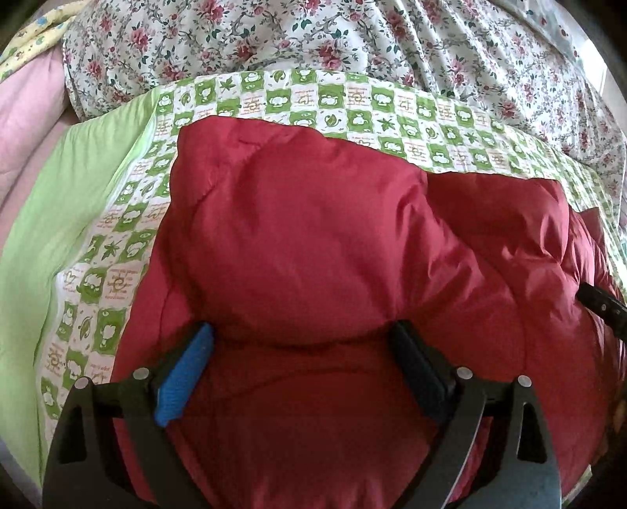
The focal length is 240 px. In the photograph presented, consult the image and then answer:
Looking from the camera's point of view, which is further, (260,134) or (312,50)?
(312,50)

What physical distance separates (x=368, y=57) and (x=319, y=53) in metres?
0.079

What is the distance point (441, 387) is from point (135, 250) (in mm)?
264

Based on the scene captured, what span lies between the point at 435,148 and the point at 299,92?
220 mm

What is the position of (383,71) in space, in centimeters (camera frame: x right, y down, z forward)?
(13.2, -30.0, 29.0)

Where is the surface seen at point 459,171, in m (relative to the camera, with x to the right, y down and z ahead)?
(0.232, -0.125, 0.283)

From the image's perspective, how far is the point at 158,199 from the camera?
0.245 m

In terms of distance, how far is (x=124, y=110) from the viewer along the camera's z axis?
1.013 ft

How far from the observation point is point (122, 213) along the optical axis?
23.7 cm

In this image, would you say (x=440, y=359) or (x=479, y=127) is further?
(x=479, y=127)

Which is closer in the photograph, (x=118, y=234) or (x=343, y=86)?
(x=118, y=234)

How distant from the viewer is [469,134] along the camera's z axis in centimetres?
29.3

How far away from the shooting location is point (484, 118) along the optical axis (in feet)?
0.950

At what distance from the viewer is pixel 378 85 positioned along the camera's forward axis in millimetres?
291

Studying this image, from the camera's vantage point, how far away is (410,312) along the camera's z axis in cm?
10.4

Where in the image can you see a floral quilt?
[352,43]

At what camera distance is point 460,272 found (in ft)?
0.326

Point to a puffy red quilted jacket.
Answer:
[313,242]

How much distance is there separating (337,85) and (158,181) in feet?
0.953

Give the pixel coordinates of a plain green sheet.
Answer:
[58, 219]

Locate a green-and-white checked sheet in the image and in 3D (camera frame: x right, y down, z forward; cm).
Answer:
(352, 105), at (7.4, -22.4, 30.3)
